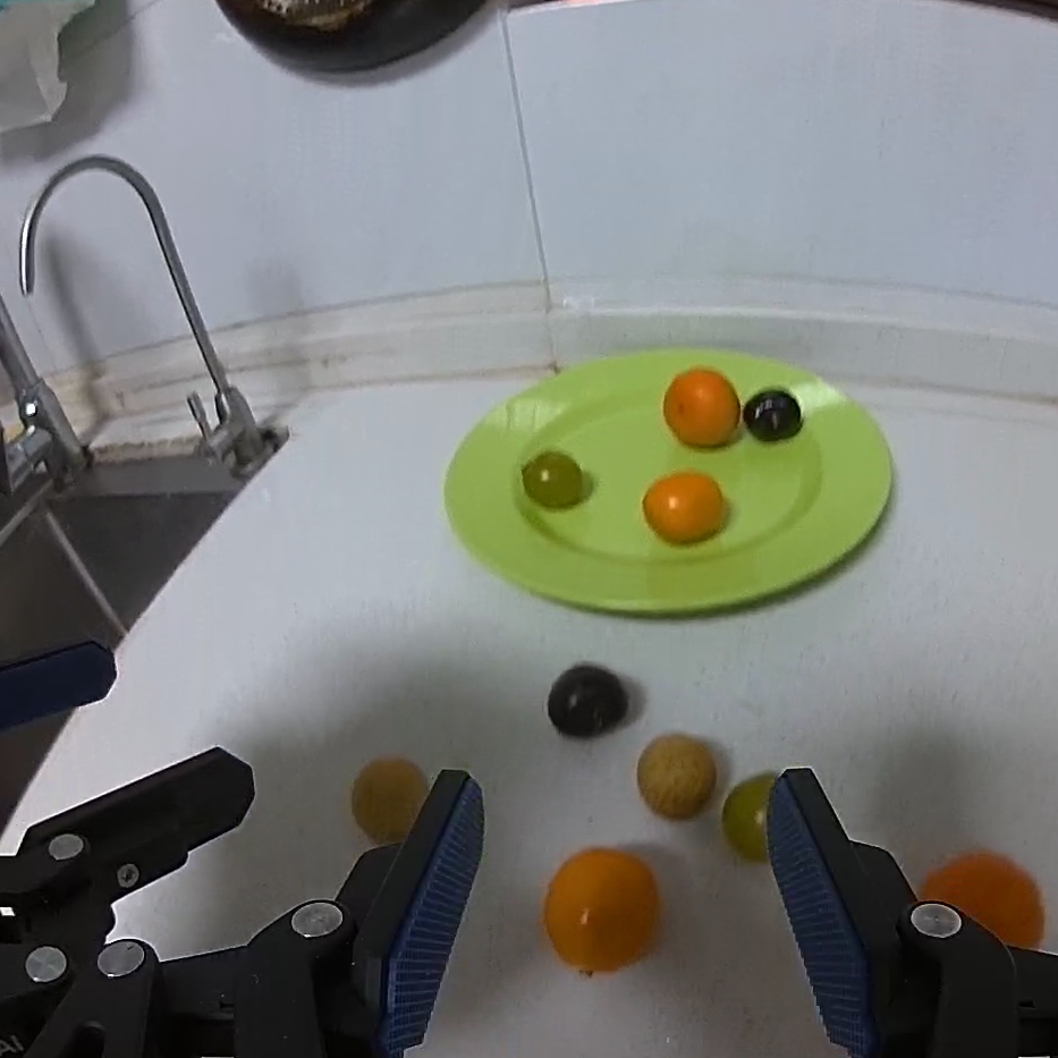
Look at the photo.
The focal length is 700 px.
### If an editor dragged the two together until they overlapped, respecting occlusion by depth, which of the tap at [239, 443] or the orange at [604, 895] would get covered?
The tap

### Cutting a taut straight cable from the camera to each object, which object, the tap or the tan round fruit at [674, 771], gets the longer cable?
The tap

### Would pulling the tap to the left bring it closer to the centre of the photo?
No

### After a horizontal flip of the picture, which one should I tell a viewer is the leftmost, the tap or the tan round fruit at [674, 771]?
The tan round fruit

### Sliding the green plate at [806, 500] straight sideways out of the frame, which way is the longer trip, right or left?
Left

